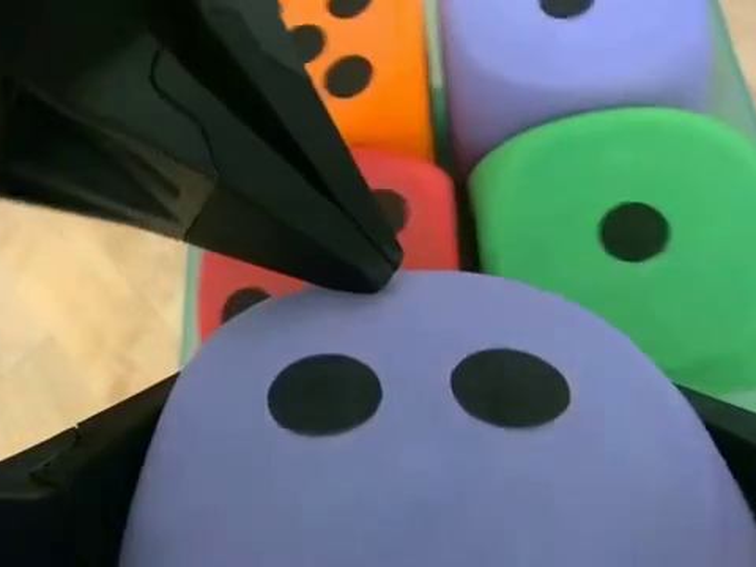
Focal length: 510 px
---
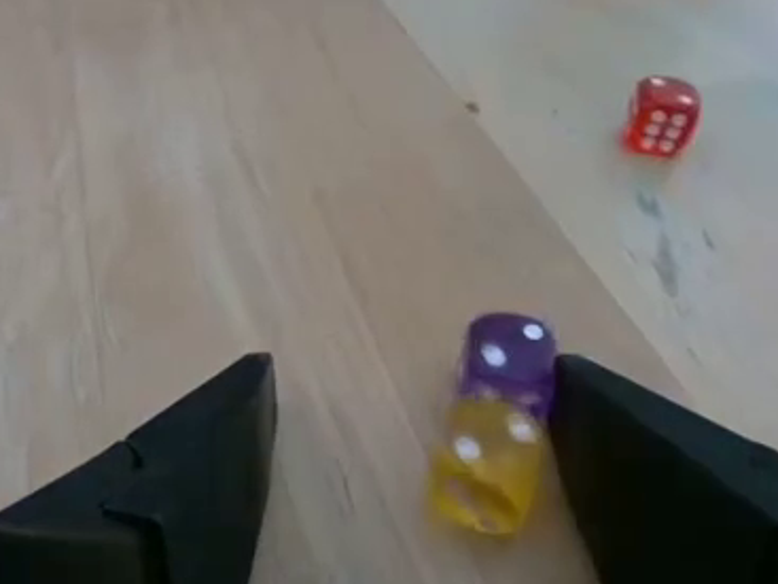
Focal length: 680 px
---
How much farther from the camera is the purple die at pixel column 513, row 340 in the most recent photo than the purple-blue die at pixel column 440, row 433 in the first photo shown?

3.6 cm.

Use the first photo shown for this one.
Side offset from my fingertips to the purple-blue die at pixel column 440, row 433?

0.1 cm to the right.

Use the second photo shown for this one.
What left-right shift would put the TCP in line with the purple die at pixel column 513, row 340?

1.6 cm to the right.

